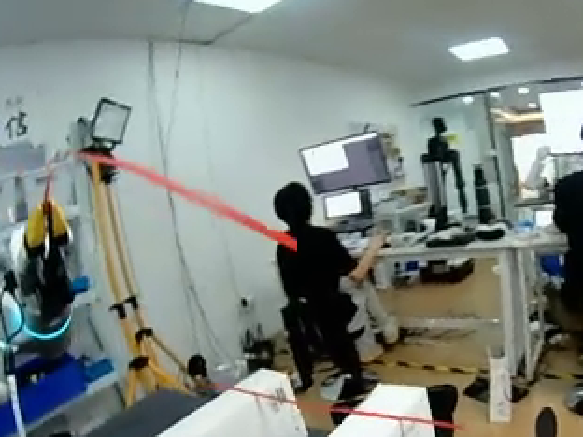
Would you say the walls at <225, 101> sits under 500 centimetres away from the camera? Yes.
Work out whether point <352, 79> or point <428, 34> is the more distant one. Point <352, 79>.
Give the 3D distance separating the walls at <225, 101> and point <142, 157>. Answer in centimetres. 94 centimetres.
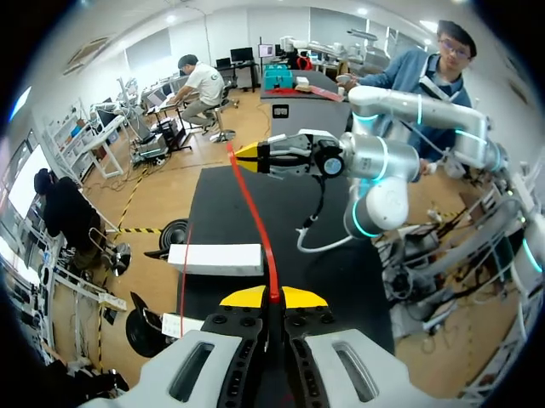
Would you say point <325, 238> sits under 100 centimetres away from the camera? Yes.
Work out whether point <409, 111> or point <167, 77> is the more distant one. Point <167, 77>.
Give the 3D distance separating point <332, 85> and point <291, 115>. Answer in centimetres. 83 centimetres.
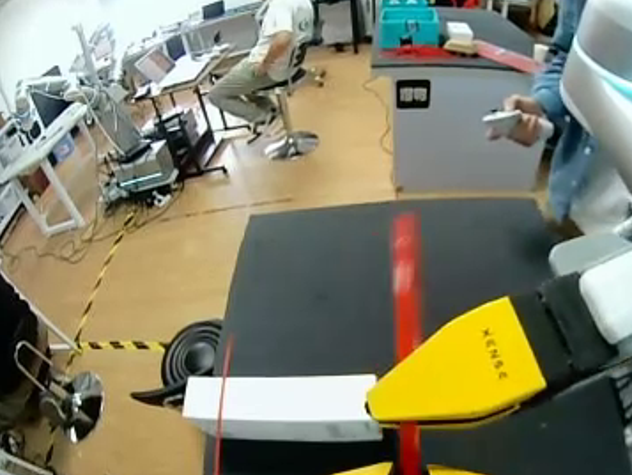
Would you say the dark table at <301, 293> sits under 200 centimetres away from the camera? Yes.
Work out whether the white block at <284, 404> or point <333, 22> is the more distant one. Point <333, 22>.
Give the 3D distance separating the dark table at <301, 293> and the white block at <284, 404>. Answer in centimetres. 29 centimetres.
